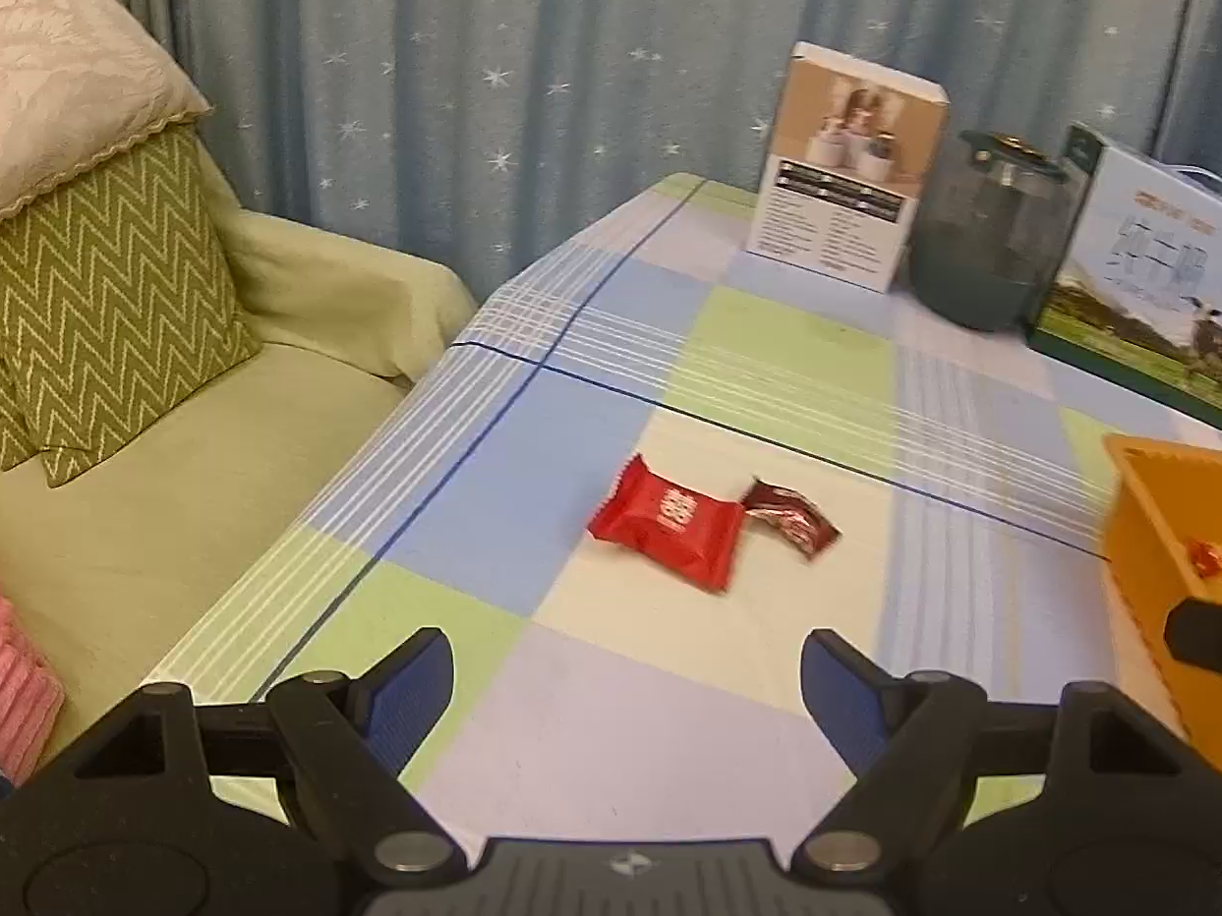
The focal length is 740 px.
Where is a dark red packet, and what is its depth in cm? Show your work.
Position in the image: (789, 517)
Opposite edges: (745, 491), (834, 544)
Size in pixels = √((834 − 745)² + (544 − 491)²) = 104 px
Real size ≈ 5.3 cm
Depth = focal length × real size / size in pixels = 740 × 5.3 / 104 = 37.7 cm
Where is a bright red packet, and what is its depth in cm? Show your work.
Position in the image: (669, 521)
Opposite edges: (612, 494), (735, 553)
Size in pixels = √((735 − 612)² + (553 − 494)²) = 136 px
Real size ≈ 6.4 cm
Depth = focal length × real size / size in pixels = 740 × 6.4 / 136 = 34.8 cm
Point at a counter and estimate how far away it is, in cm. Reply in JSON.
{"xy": [804, 353], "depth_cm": 50.6}
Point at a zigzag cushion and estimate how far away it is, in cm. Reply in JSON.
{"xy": [96, 302], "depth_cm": 70.5}
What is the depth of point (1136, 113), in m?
0.543
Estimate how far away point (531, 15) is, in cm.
75.4
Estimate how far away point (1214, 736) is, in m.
0.258
